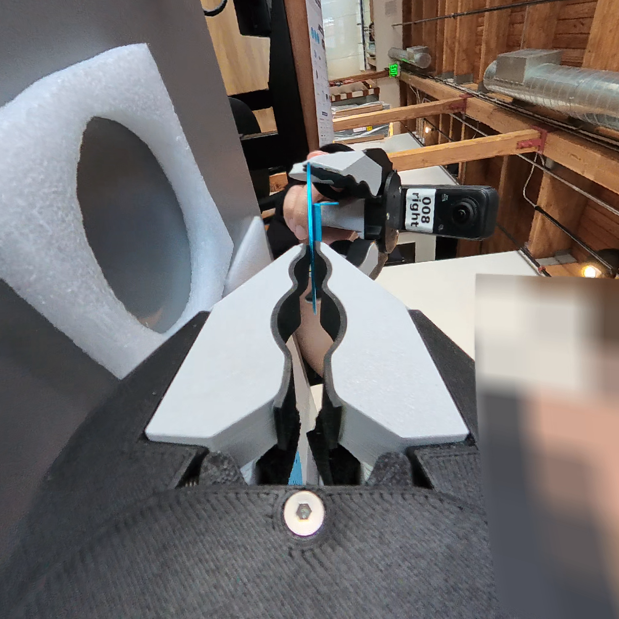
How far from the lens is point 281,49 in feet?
1.713

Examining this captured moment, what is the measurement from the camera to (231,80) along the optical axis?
8.412 feet

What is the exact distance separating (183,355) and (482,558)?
6.8 cm

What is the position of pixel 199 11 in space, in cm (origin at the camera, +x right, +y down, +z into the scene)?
(-8.5, -23.0, 24.2)

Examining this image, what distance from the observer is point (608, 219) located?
3.301 meters

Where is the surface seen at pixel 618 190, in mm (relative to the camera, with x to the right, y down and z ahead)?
(2371, -920, 2480)

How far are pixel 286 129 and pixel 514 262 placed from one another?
4.317 meters

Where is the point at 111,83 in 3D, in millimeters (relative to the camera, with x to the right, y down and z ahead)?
(-71, -81, 115)

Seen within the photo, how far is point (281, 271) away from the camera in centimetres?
11.3

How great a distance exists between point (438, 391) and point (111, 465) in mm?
65

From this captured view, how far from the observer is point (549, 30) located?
3.546m

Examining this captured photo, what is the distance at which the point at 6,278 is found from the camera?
0.082 metres

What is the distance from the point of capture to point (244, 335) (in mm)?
89

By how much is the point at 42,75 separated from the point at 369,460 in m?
0.148

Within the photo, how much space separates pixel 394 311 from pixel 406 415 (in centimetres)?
3.3

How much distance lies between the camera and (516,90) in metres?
3.353

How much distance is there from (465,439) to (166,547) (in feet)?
0.172

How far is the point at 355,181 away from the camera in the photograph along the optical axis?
0.715ft
